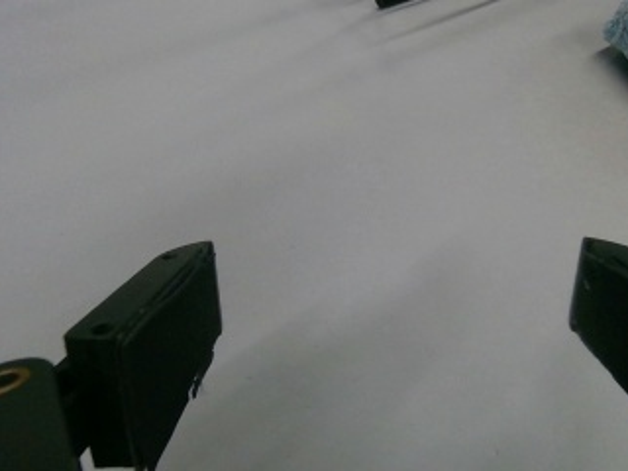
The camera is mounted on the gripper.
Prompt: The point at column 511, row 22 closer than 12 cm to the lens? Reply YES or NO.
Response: NO

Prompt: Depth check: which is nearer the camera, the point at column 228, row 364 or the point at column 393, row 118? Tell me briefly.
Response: the point at column 228, row 364

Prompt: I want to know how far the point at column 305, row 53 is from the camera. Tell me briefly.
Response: About 21.5 cm.

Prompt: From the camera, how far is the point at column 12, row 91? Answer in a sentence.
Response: The depth is 19.7 cm.

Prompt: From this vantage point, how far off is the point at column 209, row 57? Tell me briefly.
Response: Close to 21.2 cm.

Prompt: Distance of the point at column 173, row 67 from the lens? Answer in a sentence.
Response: The depth is 20.8 cm.

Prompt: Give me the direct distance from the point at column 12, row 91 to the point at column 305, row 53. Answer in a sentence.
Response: It comes to 13.1 cm.

